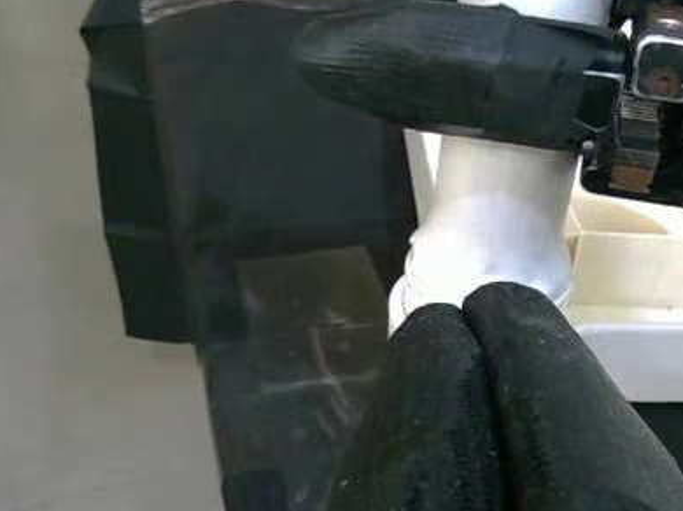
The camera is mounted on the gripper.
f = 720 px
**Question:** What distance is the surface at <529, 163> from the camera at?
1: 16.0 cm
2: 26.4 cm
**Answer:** 1

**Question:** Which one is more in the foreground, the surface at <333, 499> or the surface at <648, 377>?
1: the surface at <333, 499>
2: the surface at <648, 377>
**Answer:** 1

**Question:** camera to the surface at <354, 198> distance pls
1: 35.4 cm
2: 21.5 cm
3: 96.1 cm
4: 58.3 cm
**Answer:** 1

